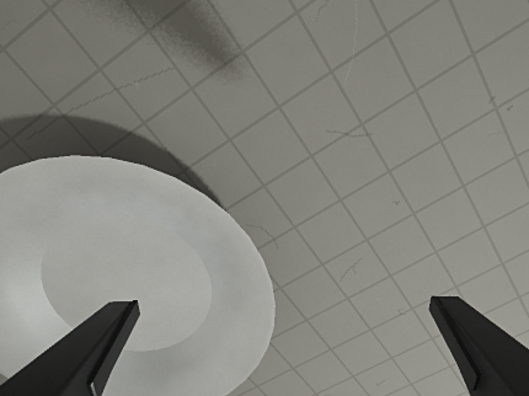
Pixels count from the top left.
Q: Could you estimate how far the plate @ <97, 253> is from the fingertips of the gripper?
A: 128 mm
Q: Hey, is the hand aimed at point <511, 228> to within about 50 mm?
A: nope
Q: From where this photo was taken, how far away is point <511, 228>?
A: 192 mm
